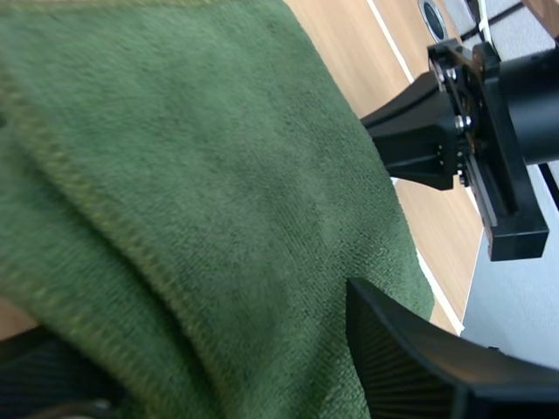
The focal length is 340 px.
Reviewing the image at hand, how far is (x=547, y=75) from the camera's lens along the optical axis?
161 millimetres

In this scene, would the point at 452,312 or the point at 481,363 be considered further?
the point at 452,312

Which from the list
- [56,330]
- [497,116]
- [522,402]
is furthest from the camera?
[497,116]

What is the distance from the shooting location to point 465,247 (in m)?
0.344

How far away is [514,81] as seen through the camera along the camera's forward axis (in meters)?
0.163

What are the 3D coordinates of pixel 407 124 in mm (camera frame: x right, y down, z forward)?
(66, -45, 183)

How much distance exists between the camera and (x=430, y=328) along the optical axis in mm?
76

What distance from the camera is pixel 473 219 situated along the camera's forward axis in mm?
380

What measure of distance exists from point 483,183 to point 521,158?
1.8cm

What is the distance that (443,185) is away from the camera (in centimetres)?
20.4

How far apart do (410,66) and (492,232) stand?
0.279 m

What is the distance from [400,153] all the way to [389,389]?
0.466ft

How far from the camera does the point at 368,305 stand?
9.1 centimetres

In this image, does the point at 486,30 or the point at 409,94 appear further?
the point at 486,30

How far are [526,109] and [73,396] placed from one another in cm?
20.5

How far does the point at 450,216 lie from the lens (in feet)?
1.096

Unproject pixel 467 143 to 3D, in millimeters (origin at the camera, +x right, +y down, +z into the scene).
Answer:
(93, -33, 172)

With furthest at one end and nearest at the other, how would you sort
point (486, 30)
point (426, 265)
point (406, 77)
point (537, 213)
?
1. point (486, 30)
2. point (406, 77)
3. point (426, 265)
4. point (537, 213)

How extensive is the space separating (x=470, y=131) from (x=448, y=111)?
0.015m

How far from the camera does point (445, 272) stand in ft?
0.971

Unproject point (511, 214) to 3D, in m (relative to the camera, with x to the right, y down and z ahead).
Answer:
(0.092, 0.003, 0.136)

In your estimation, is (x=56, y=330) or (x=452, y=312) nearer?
(x=56, y=330)

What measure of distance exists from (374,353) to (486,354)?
2.9cm
